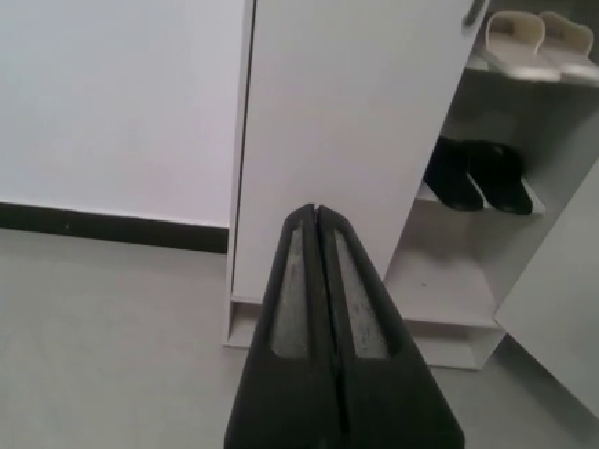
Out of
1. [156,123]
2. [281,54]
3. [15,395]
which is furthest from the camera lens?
[156,123]

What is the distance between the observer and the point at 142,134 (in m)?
0.79

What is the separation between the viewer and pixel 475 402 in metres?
0.77

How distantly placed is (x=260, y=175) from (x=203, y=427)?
388mm

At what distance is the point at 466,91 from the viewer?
2.483 ft

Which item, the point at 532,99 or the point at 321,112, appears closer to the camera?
the point at 321,112

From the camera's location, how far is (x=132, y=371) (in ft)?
2.31

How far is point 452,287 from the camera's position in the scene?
801mm

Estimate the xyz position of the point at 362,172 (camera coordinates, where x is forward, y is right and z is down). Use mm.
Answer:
(553, 75, -62)

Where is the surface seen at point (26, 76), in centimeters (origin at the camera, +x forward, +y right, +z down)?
(72.5, -44.6, -24.1)

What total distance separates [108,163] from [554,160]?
2.409ft

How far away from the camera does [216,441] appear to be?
0.64 metres

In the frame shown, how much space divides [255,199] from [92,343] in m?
0.41

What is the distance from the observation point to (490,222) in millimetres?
827

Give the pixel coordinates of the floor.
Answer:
(47,346)

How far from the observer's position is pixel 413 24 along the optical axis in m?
0.45

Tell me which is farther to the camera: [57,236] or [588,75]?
[57,236]

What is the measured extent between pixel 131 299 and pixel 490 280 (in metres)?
0.64
